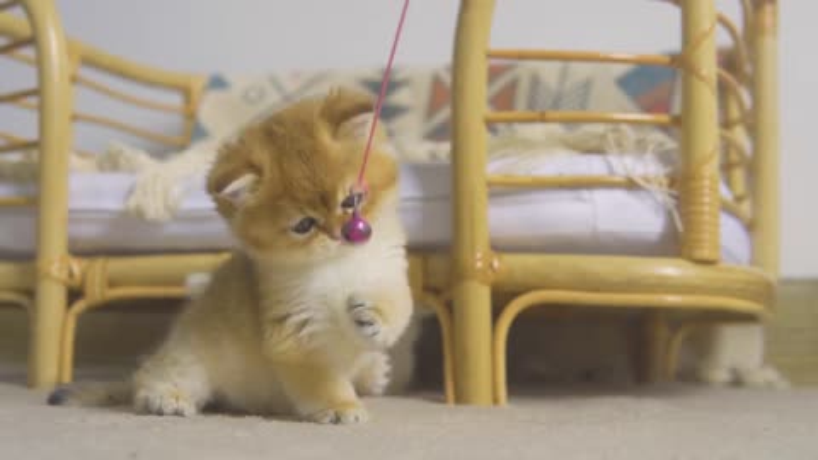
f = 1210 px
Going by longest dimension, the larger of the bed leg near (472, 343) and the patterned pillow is the patterned pillow.
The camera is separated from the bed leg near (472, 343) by 58.6 cm.
